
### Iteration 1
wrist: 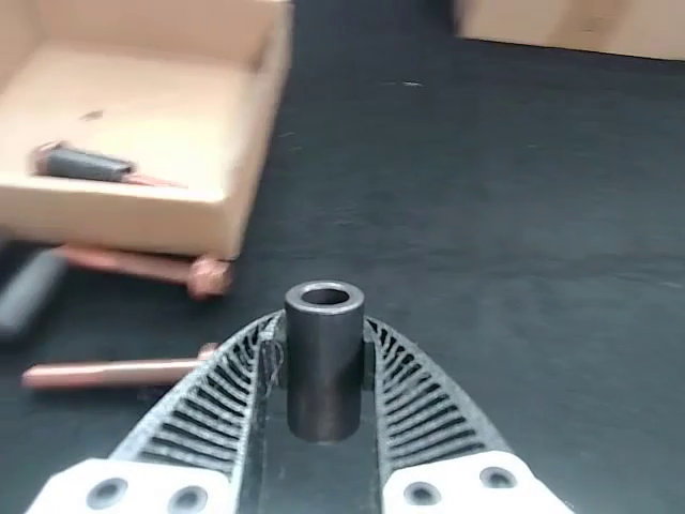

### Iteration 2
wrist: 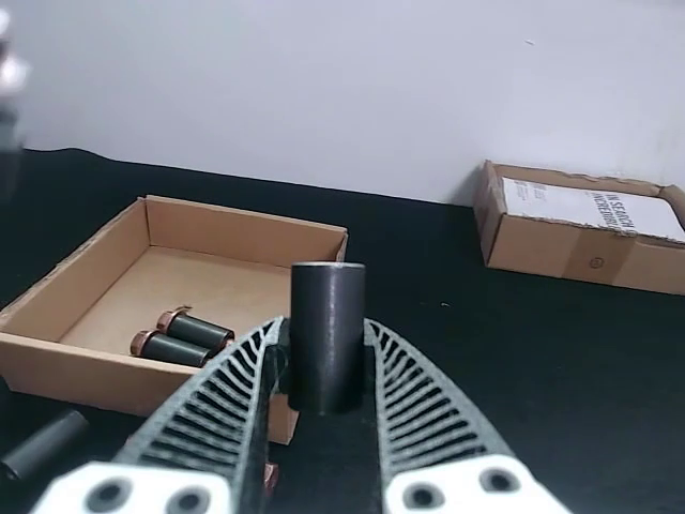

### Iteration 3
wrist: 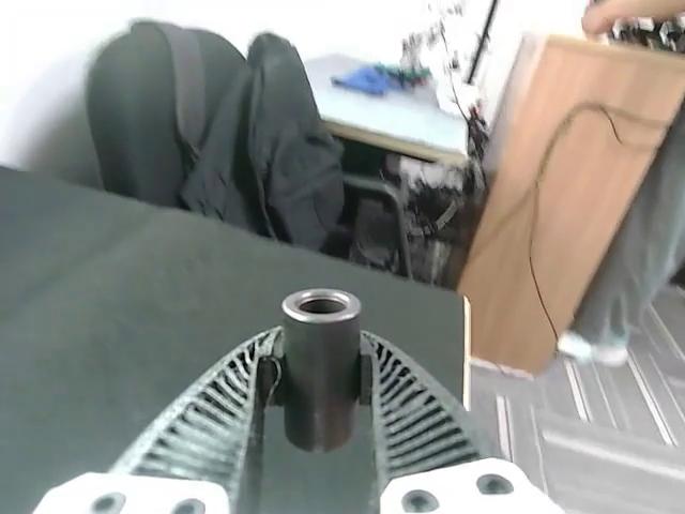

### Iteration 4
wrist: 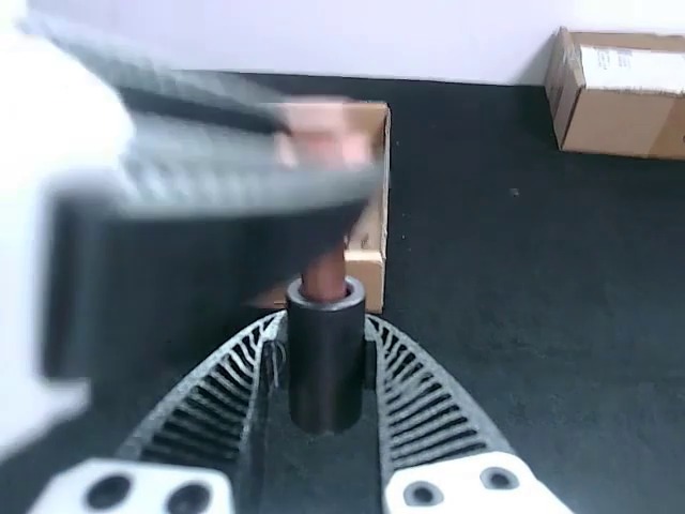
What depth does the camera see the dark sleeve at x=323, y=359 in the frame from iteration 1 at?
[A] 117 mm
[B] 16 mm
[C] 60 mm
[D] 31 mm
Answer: A
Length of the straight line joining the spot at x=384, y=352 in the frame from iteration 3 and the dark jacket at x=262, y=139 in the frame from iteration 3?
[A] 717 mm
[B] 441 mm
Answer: A
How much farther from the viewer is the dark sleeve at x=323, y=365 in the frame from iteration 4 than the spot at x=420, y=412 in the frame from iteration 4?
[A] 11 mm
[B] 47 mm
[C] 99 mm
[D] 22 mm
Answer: D
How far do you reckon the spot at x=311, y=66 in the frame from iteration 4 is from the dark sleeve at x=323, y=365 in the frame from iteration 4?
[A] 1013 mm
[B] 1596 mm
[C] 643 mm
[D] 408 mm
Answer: D
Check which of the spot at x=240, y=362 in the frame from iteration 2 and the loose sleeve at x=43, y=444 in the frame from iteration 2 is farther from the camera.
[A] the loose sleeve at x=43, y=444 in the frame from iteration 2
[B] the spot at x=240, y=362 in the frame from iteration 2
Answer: A
